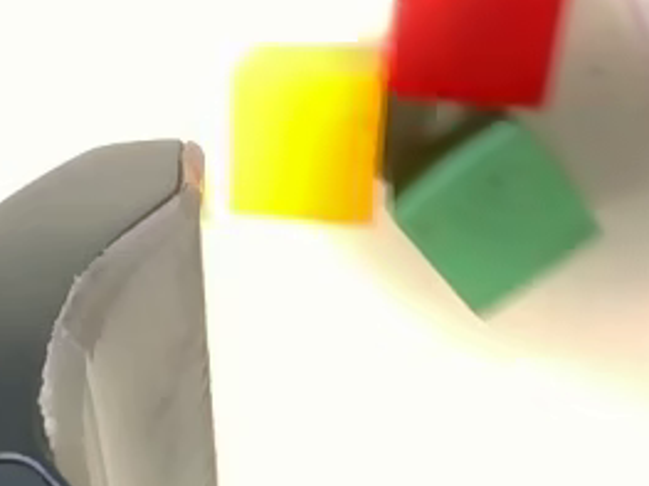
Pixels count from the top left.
Please report the distance between the lens and the yellow cube at (302, 134).
A) 79 cm
B) 45 cm
C) 15 cm
D) 26 cm
Answer: D
What's the length of the vector from the yellow cube at (302, 134) to point (18, 176)?
A) 11 cm
B) 7 cm
Answer: A
Camera distance of point (507, 275)?
A) 11 cm
B) 17 cm
C) 7 cm
D) 27 cm
Answer: D
Measure how far point (319, 257) and point (149, 16) are from each other.
A) 5 cm
B) 9 cm
Answer: B
How far from the camera would you say point (405, 183) is?
A) 27 cm
B) 60 cm
Answer: A
I'd like the distance from the camera to point (262, 90).
A) 14 cm
B) 44 cm
C) 25 cm
Answer: C
Report the point-to-point distance between point (507, 275) and point (262, 90).
A) 5 cm
B) 8 cm
Answer: B
